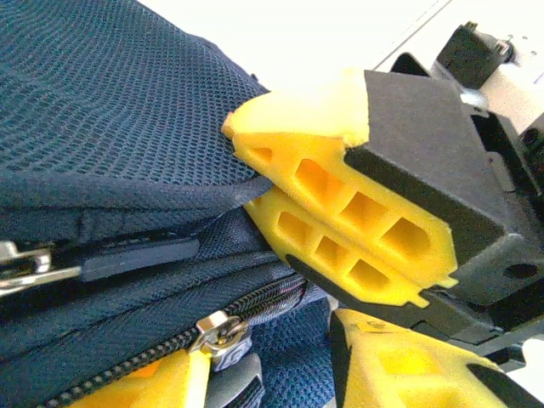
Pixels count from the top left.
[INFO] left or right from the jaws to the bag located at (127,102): Left
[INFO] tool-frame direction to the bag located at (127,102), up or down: Up
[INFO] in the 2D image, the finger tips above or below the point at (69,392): Above
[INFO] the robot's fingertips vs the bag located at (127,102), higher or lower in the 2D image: Lower
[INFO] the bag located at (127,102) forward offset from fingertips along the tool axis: 11 millimetres
